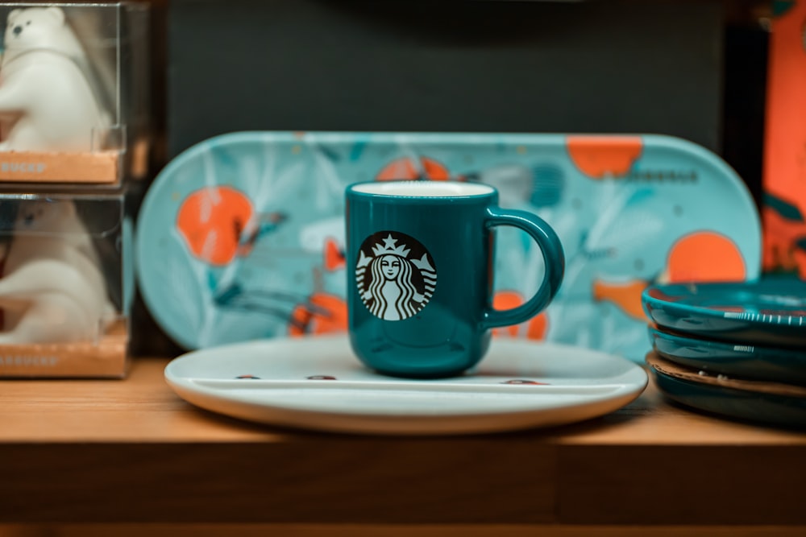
From the lens, the teal ceramic mug is about 723 millimeters away.
The vector from the mug handle @ 549,262 to the teal ceramic mug @ 431,274 has a length of 64 millimeters.
The camera sees the mug handle at a depth of 721 millimeters.
Comparing how far the mug rim and the white ceramic plate are from the camera, the nearer is the white ceramic plate.
Measured from the camera, the surface at 230,128 is 846 millimeters away.
The teal serving tray sits 840 millimeters from the camera.
